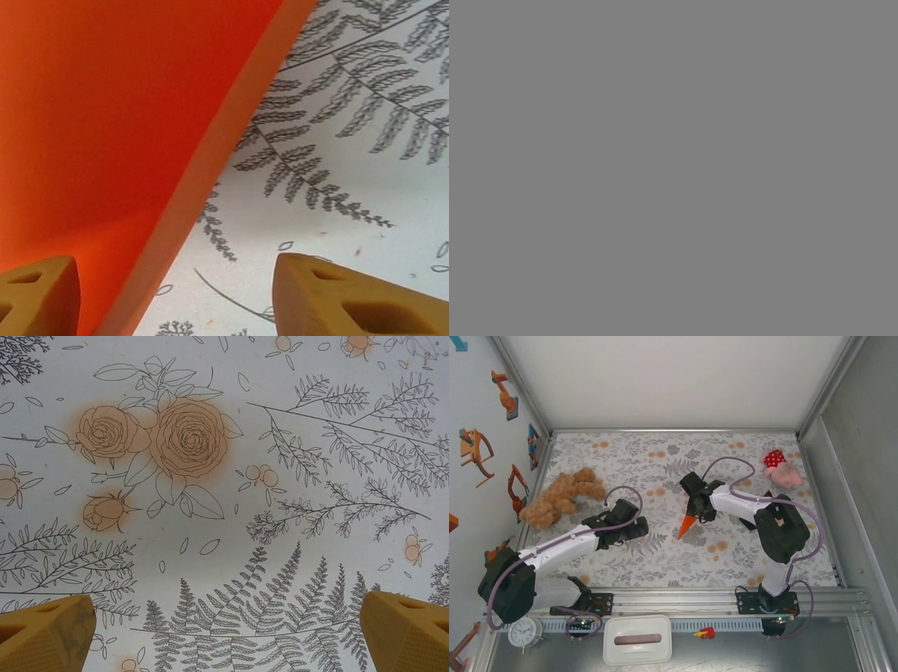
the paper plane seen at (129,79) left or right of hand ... Left
